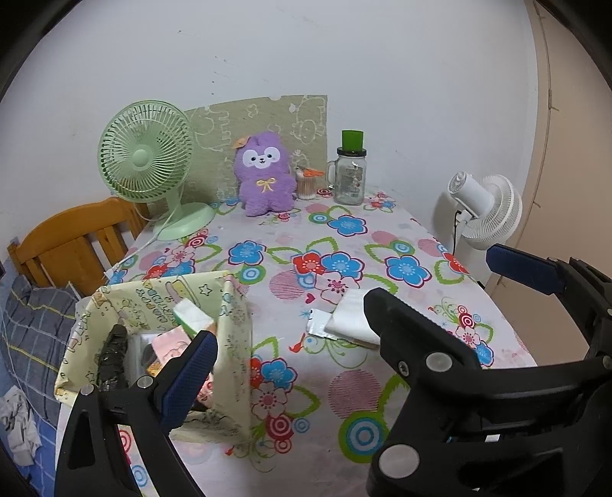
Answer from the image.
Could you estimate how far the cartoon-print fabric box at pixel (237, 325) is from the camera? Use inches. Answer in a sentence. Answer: I'd estimate 8.3 in.
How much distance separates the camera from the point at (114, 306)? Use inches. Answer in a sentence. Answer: Its depth is about 9.0 in.
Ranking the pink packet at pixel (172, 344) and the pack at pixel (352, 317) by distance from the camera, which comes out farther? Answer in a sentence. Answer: The pack is further away.
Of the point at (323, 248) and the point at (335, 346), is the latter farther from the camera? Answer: No.
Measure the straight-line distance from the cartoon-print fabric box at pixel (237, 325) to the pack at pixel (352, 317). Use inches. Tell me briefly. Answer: Straight line: 4.6 in.
